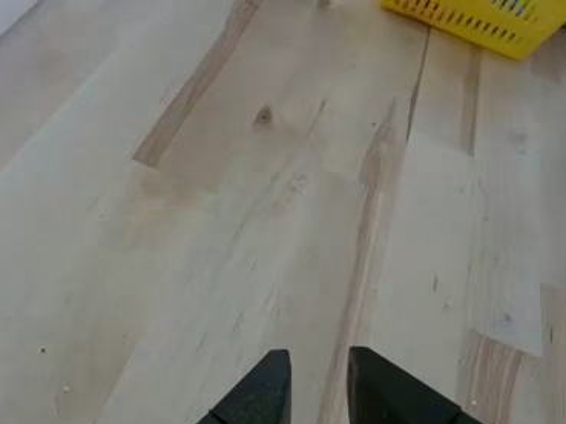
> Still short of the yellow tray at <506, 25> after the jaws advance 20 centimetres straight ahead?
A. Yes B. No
A
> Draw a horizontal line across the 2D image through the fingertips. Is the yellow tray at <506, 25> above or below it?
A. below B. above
B
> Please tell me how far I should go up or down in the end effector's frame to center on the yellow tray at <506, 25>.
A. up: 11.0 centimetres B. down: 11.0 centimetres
A
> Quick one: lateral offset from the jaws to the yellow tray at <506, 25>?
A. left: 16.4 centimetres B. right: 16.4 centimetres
B
